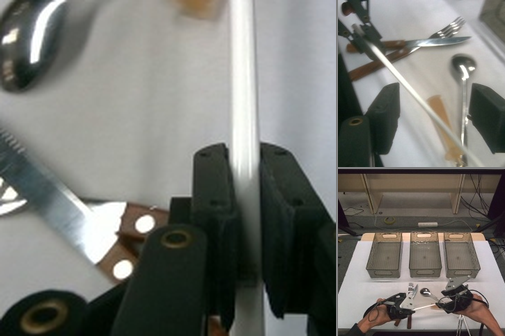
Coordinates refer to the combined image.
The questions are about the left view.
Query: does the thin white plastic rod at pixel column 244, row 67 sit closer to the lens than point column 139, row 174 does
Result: Yes
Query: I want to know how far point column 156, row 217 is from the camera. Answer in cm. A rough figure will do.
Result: 14
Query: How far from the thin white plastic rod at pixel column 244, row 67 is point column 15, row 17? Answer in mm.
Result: 123
